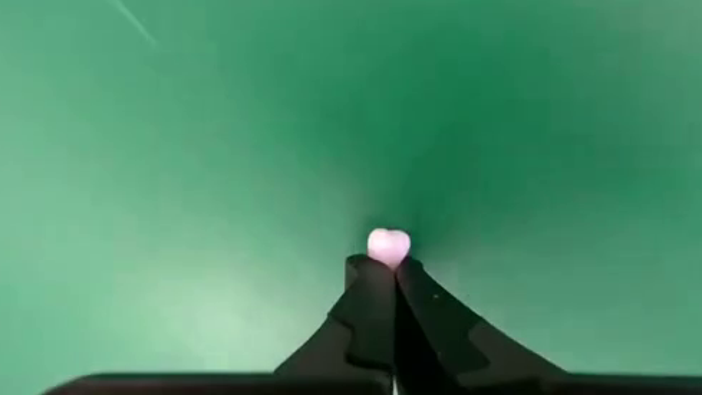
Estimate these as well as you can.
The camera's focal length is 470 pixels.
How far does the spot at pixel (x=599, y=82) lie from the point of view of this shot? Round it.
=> 8 centimetres
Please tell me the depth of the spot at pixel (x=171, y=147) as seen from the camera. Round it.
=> 10 centimetres
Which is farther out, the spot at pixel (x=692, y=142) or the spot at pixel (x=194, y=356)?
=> the spot at pixel (x=194, y=356)
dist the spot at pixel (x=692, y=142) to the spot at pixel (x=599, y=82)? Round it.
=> 2 centimetres
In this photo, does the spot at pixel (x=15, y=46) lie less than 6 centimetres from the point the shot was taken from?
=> no
